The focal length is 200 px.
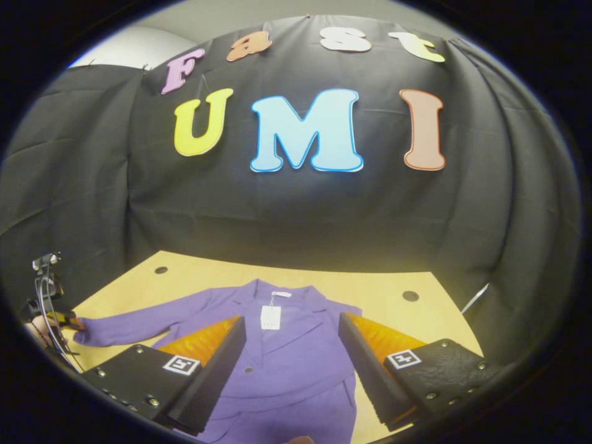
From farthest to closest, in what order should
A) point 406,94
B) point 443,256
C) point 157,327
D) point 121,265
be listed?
point 121,265
point 443,256
point 406,94
point 157,327

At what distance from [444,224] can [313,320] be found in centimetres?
54.7

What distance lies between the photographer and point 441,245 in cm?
56.3

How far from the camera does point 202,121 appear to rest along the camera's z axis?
596 mm

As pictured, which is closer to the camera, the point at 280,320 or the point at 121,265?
the point at 280,320

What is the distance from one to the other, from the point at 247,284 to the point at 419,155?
67.6 centimetres

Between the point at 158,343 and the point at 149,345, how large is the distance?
0.98 inches

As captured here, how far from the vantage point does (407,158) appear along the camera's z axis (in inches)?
20.08

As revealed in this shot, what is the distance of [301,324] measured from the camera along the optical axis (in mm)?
394

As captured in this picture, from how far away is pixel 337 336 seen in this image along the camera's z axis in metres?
0.354

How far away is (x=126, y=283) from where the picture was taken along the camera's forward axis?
0.455 m

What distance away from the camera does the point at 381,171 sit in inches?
21.28

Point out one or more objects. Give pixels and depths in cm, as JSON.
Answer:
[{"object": "white tag", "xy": [269, 317], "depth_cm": 41.3}, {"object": "purple jacket", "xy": [293, 364], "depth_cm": 28.0}, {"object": "wooden table", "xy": [386, 290], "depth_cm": 52.1}]

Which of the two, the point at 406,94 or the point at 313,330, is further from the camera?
the point at 406,94

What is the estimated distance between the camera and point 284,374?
0.251 meters

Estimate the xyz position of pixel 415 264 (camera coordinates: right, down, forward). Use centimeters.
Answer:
(42.9, 17.0, 60.5)

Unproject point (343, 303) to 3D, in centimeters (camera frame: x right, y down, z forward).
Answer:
(12.9, 24.2, 47.6)

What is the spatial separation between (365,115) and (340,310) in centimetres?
62.5
